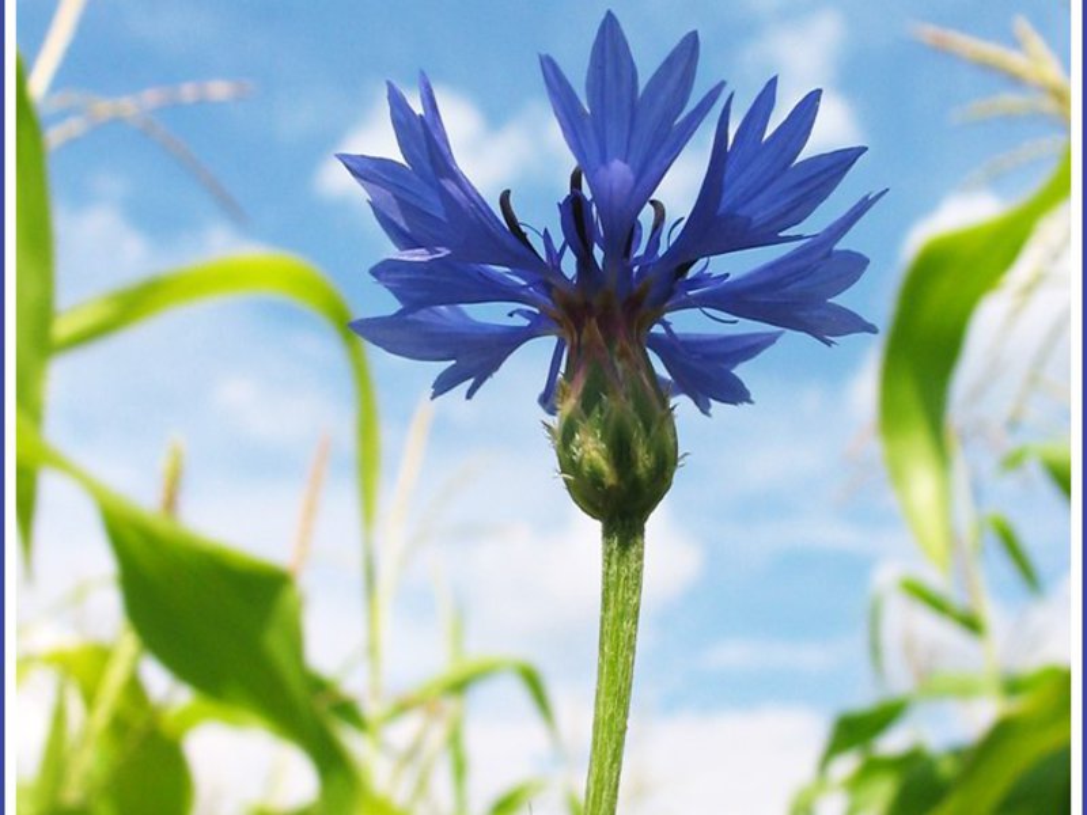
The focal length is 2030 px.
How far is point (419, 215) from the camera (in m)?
0.151
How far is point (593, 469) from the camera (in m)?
0.153
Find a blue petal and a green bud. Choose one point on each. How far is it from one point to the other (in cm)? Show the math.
Blue petal: pixel (625, 127), depth ~ 15.6 cm
Green bud: pixel (613, 428), depth ~ 15.5 cm
Offset across the image ~ 2.3 cm
Depth offset = 15.6 - 15.5 = 0.1 cm
Total distance = sqrt(offset across the image**2 + depth offset**2) = sqrt(2.3**2 + 0.1**2) = 2.3 cm
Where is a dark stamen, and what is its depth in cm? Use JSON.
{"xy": [514, 222], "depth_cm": 16.4}
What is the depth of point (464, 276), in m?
0.159
